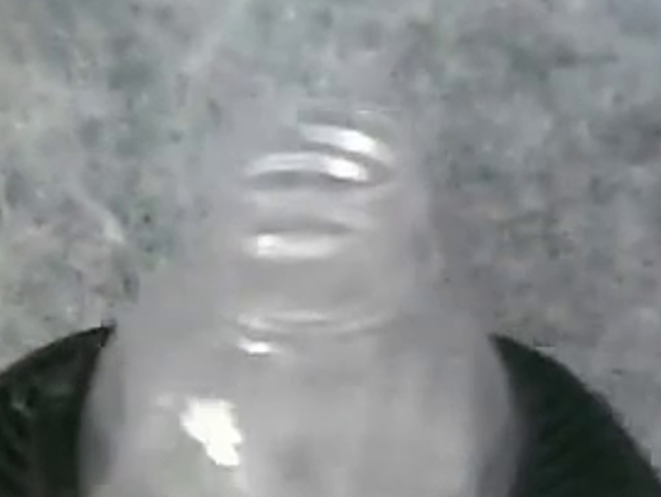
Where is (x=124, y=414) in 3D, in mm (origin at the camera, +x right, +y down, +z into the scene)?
(-23, 18, 124)

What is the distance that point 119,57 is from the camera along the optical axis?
115 millimetres

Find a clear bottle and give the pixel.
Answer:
(296,434)

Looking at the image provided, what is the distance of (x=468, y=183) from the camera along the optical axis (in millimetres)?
118

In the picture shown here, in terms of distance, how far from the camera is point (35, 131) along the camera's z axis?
0.120 metres

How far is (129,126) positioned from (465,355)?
0.044 metres

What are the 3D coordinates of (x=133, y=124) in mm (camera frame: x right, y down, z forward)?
(-21, -13, 119)

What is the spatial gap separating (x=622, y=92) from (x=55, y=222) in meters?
0.064

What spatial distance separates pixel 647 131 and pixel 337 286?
0.035 metres

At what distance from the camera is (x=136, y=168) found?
12.2 cm

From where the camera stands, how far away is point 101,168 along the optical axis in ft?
0.400

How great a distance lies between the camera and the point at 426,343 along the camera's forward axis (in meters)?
0.118

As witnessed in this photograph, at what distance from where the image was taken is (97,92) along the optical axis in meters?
0.117

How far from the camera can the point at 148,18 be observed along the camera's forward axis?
0.113m
